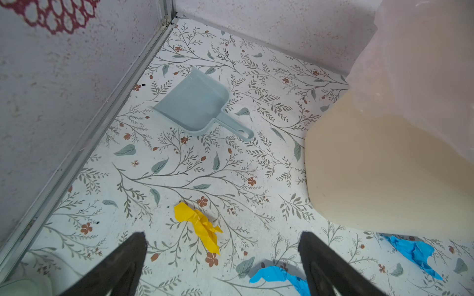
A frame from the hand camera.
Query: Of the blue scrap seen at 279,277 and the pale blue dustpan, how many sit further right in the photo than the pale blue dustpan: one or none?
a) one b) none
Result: a)
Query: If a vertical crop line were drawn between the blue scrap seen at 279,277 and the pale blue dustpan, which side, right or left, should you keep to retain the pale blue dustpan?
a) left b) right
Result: a)
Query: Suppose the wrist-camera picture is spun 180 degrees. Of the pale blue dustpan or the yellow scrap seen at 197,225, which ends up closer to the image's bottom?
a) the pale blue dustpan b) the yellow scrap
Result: a)
